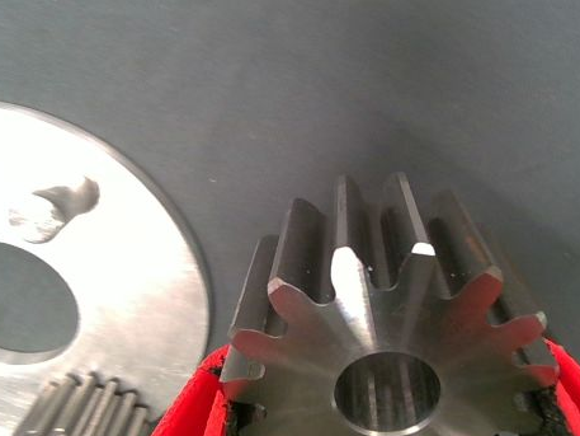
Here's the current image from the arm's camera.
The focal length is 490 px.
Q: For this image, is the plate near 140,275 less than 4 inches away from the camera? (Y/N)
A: N
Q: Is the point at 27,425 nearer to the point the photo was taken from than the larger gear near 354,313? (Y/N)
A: N
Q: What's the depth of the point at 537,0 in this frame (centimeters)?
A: It's about 13.6 centimeters away.
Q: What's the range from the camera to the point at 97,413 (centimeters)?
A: 17.3 centimeters or so.
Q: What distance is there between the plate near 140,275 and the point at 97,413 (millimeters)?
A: Around 51 millimeters.
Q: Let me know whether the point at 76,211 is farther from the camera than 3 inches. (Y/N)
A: Y
